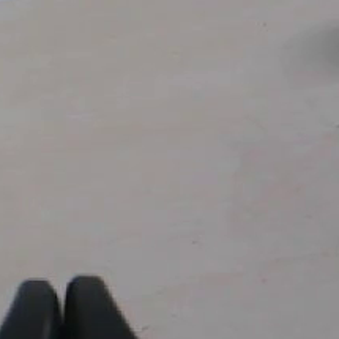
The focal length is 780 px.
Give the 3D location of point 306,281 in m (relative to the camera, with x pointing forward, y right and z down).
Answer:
(0.360, 0.060, 0.049)

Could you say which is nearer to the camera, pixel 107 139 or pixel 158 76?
pixel 107 139

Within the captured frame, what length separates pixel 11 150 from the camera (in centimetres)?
47.6

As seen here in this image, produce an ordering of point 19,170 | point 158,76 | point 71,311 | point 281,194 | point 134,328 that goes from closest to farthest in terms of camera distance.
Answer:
point 71,311 → point 134,328 → point 281,194 → point 19,170 → point 158,76

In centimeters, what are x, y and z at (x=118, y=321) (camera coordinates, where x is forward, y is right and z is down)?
(10.1, -0.7, 1.9)

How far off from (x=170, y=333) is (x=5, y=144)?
0.19 metres

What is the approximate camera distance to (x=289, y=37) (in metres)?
0.54

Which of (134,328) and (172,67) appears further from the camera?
(172,67)

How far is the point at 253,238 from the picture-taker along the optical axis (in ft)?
1.27

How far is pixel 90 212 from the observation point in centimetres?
41.9

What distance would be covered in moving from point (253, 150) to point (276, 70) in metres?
0.09

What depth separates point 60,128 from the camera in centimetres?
48.9

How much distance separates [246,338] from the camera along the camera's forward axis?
13.36 inches

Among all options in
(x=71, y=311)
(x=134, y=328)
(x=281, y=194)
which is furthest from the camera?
(x=281, y=194)

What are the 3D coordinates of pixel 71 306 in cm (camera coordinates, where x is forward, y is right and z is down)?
(10.6, -1.3, 1.9)

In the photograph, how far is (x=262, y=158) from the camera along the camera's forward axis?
17.15 inches

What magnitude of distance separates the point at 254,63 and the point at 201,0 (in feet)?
0.36

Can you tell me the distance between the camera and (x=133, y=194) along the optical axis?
0.42 metres

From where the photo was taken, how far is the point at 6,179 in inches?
17.83

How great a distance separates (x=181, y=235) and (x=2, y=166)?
0.431ft

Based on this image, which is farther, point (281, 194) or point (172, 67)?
point (172, 67)

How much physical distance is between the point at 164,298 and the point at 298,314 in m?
0.06

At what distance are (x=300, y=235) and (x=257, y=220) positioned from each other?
0.89 inches
